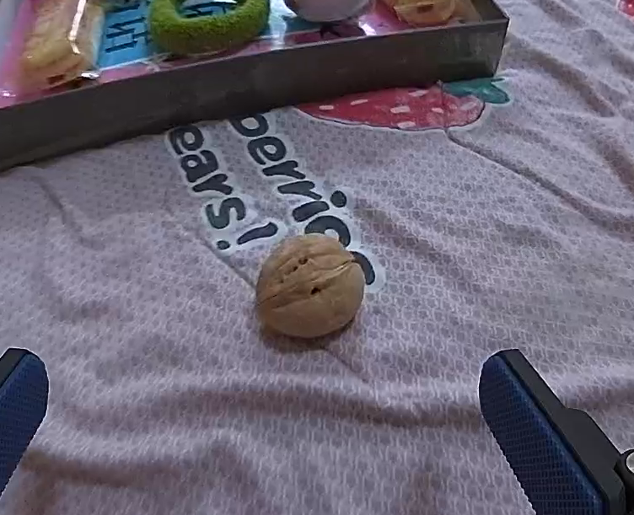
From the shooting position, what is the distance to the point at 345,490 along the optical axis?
13.7 cm

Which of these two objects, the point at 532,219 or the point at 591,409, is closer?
the point at 591,409

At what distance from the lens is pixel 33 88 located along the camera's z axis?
23.3 centimetres

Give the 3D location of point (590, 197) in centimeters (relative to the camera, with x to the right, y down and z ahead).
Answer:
(11.9, -2.3, 20.2)

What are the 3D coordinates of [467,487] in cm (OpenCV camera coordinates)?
(4.4, 6.7, 13.6)

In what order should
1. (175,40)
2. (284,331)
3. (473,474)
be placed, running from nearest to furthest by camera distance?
(473,474)
(284,331)
(175,40)

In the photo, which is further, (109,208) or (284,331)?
(109,208)

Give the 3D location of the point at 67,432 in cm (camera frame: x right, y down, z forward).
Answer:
(-7.7, 5.7, 14.5)

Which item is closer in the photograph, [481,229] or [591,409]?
[591,409]

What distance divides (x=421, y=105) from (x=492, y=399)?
172 mm

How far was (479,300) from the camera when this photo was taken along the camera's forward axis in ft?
0.573

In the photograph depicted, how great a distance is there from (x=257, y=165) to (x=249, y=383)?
0.105 meters

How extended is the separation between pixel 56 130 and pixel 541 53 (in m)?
0.266

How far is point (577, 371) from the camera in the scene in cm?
15.6

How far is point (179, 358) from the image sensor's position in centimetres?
16.4

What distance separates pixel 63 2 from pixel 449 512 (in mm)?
319

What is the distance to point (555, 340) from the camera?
16.4 centimetres

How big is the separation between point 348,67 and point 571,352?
6.42 inches

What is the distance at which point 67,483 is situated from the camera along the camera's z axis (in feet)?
0.445

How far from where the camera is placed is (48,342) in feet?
0.543

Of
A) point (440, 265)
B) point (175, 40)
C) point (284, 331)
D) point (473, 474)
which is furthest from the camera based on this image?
point (175, 40)

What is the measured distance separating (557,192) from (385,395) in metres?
0.117

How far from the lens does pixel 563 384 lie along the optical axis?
0.154 m
